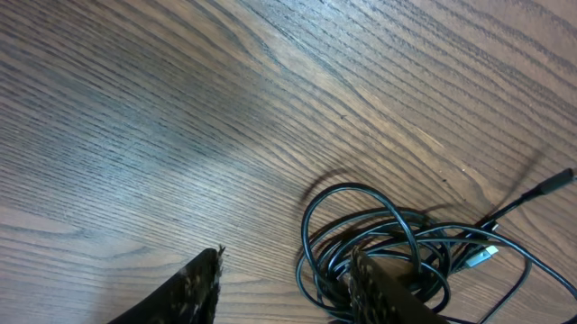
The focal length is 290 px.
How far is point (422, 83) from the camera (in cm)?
17.2
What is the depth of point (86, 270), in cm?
20.1
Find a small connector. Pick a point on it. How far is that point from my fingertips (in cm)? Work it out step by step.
Where the fingertips would meet: pixel (286, 266), depth ≈ 9.5 cm
Small connector: pixel (483, 256), depth ≈ 26.5 cm
Ahead = object depth - fingertip depth = 26.5 - 9.5 = 17.0 cm
Right of the fingertips ≈ 17.8 cm
Down from the fingertips ≈ 5.2 cm
Straight-line distance = √(ahead² + right² + down²) = √(17.0² + 17.8² + 5.2²) = 25.2 cm
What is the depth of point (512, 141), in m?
0.210
